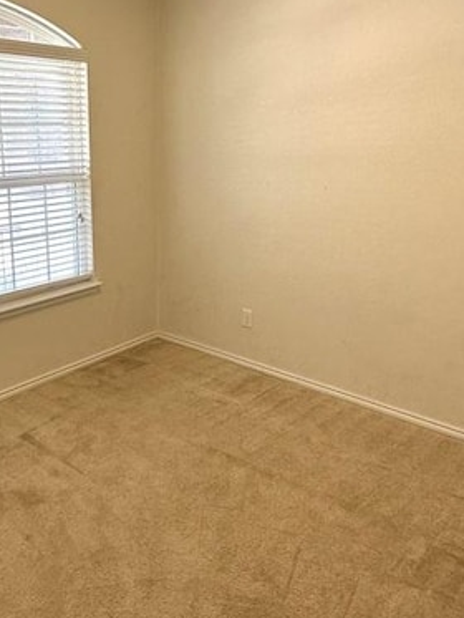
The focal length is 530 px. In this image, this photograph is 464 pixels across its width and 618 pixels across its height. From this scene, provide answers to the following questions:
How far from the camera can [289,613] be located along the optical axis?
193cm

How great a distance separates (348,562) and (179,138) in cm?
267

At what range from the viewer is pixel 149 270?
3.94 meters

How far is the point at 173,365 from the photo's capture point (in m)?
3.67

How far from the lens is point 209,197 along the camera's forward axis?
357cm

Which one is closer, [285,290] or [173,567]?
[173,567]

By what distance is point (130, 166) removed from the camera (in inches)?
140

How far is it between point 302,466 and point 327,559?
559 millimetres

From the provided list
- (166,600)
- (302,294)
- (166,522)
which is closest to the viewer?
(166,600)

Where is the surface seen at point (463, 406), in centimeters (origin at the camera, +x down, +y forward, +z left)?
(46, 300, -116)

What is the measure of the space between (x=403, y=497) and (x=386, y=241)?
1.27 meters

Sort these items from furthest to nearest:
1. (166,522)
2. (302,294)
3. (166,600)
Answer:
(302,294) > (166,522) > (166,600)

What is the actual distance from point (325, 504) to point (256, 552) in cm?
42

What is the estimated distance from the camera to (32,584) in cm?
193

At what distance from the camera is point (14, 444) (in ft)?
8.84

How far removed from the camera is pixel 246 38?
3.12 meters

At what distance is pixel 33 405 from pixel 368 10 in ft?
9.39

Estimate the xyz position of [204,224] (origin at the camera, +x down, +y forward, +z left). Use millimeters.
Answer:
(-626, 3653, 215)

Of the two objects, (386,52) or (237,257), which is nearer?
(386,52)

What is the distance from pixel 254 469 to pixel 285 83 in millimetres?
2140

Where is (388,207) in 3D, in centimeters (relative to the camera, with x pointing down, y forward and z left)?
(-58, 293, -82)

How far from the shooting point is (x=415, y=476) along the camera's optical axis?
2.69 m

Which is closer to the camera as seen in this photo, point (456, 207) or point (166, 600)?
point (166, 600)
